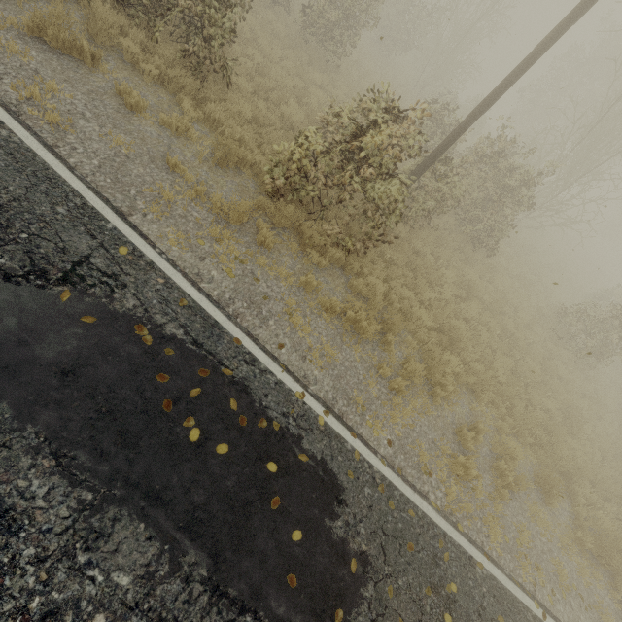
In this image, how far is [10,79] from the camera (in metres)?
4.99

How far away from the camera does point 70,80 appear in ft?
18.6

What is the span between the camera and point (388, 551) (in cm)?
446

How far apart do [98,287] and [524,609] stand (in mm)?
8556

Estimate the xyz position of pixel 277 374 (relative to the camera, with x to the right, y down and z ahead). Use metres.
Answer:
(-0.53, 1.01, 4.92)

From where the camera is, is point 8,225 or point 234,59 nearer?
point 8,225

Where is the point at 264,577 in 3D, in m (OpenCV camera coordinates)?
(-0.51, 2.97, 3.46)

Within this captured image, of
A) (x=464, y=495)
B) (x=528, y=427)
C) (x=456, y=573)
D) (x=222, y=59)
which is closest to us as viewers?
(x=456, y=573)

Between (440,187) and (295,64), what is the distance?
7153mm

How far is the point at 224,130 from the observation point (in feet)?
24.6

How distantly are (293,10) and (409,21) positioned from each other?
10411 millimetres

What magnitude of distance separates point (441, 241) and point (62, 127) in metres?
10.8

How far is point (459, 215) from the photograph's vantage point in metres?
12.6

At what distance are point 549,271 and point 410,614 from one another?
21.2 meters

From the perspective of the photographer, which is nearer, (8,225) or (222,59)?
(8,225)

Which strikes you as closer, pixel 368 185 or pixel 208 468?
pixel 208 468

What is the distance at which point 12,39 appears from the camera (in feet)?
17.4

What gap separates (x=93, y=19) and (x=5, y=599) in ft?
30.4

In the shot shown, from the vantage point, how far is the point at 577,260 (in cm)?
2641

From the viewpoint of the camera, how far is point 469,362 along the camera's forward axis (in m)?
8.36

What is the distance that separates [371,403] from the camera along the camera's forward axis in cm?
595

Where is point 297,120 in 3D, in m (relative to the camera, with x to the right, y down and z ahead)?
(-0.40, -5.77, 9.40)

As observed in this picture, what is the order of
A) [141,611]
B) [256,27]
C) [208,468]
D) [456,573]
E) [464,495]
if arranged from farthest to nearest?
[256,27]
[464,495]
[456,573]
[208,468]
[141,611]
